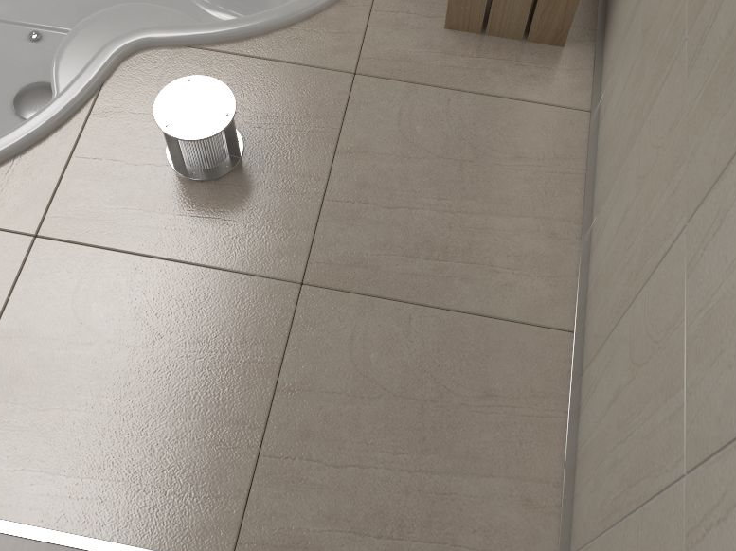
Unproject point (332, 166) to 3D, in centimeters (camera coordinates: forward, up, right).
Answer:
(164, 21, -7)

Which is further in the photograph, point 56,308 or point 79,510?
point 56,308

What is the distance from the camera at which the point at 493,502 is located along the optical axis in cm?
134

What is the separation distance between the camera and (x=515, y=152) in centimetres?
165

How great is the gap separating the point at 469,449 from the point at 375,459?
154 millimetres

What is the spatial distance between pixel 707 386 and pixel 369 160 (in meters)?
0.93

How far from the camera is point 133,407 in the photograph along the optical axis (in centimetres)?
140

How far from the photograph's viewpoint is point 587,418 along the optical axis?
4.39ft

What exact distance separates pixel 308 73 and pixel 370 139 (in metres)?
0.21

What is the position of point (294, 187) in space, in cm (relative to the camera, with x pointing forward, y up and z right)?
(160, 17, -14)

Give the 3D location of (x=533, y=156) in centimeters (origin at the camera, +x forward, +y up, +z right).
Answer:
(165, 23, 33)

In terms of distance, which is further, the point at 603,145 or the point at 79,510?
the point at 603,145

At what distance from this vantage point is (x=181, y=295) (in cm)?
149

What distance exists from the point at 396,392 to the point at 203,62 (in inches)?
32.2

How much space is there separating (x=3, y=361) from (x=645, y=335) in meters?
1.04

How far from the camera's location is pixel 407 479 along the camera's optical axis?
4.44 ft

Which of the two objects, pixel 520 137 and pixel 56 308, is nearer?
pixel 56 308

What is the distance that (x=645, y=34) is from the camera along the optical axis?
1396 mm

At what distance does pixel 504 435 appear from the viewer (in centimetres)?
139

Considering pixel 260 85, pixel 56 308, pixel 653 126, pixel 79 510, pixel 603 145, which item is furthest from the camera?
pixel 260 85

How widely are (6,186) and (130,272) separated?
12.4 inches

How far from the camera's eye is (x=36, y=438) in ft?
4.49

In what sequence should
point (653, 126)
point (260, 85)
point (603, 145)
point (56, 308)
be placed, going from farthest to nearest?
point (260, 85) > point (603, 145) > point (56, 308) > point (653, 126)
